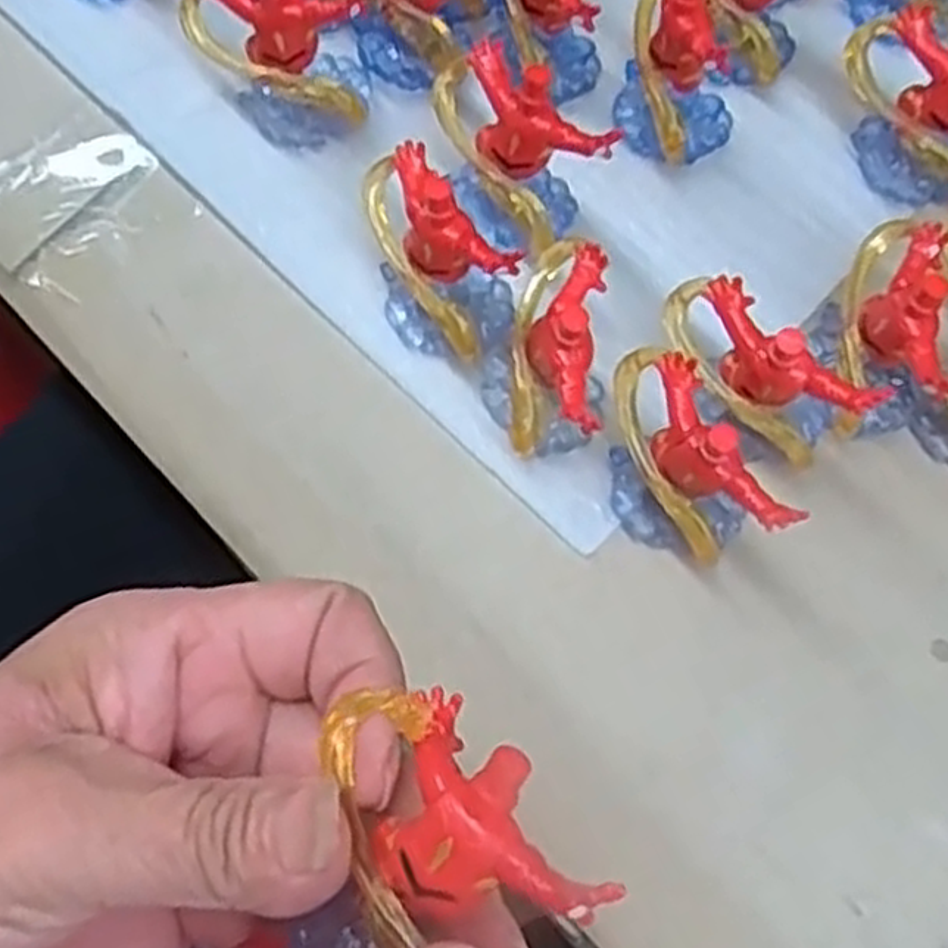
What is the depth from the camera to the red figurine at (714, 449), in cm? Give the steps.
Edges: (637, 349), (770, 530)
Real size parallel to the image plane: about 5.6 cm
Size in pixels = sqrt((770 - 637)^2 + (530 - 349)^2) = 225 px
Focal length: about 1080 px
Distance from the camera = focal length * real size / size in pixels = 1080 * 5.6 / 225 = 26.9 cm
